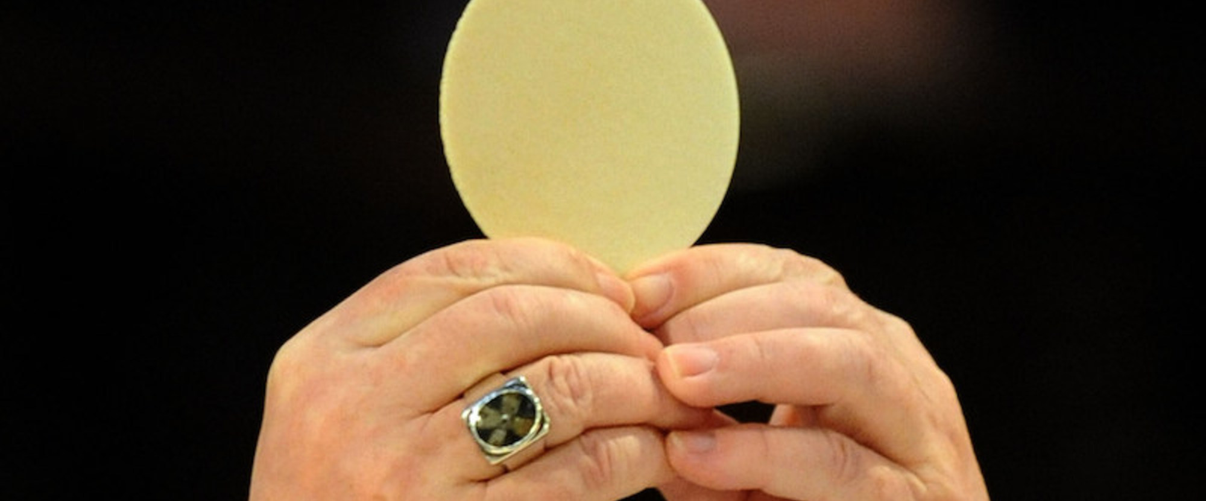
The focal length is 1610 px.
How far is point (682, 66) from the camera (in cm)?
40.2
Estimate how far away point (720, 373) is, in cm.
37.8
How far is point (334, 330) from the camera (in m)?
0.377
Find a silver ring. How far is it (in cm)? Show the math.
Pixel: (506, 420)
Endpoints: (476, 442), (536, 396)
Apparent size = sqrt((536 - 476)^2 + (442 - 396)^2) = 76 px
True size ≈ 1.7 cm
Depth = focal length * true size / apparent size = 1610 * 1.7 / 76 = 36.0 cm
